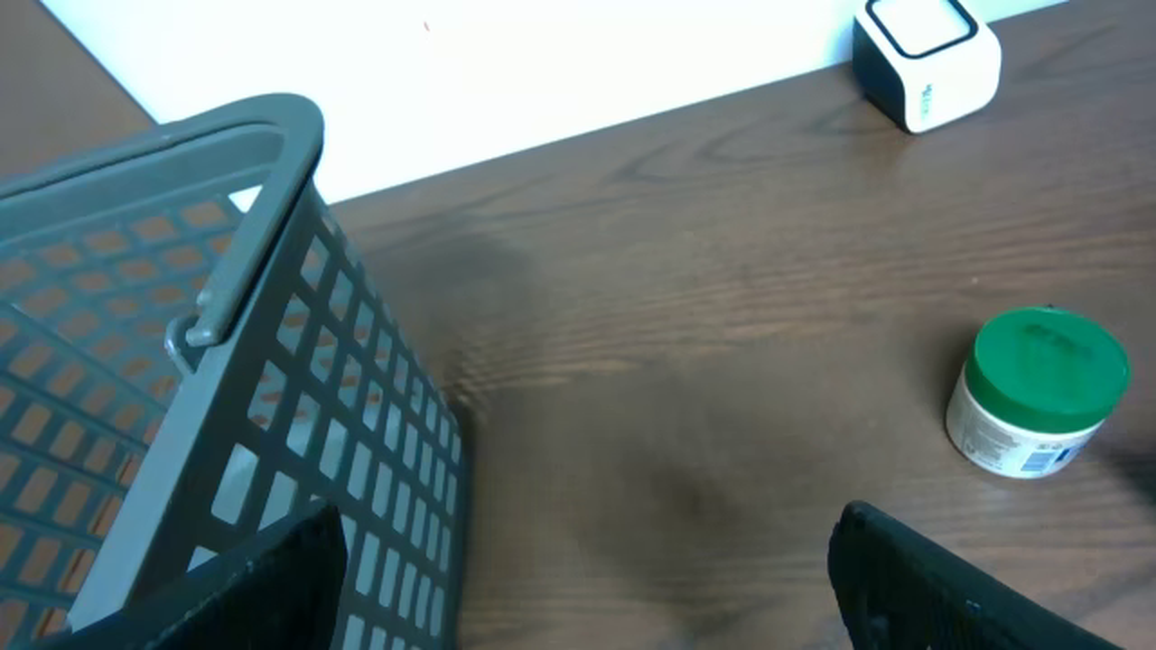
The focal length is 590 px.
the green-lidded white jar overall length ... 9.7 cm.
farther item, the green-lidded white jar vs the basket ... The green-lidded white jar.
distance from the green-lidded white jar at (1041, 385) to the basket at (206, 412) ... 36.5 cm.
